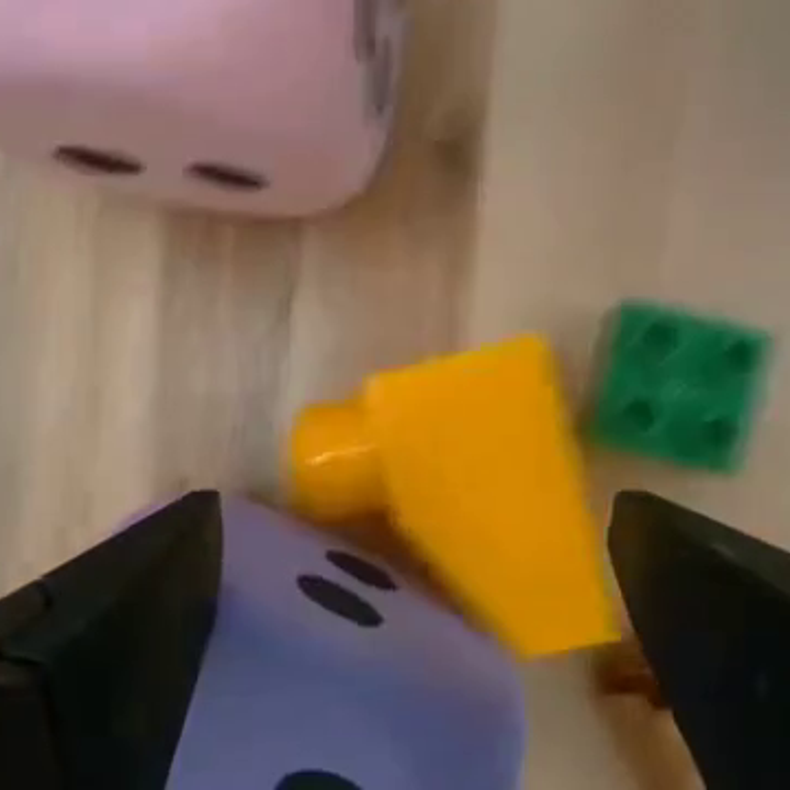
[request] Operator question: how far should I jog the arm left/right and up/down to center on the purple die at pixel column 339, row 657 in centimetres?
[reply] Left: 1.3 cm / down: 1.2 cm
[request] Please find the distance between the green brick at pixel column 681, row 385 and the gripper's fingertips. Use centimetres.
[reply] 7.1 cm
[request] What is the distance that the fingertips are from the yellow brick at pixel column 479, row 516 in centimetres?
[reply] 3.5 cm
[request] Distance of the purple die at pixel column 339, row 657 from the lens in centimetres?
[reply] 10.0 cm
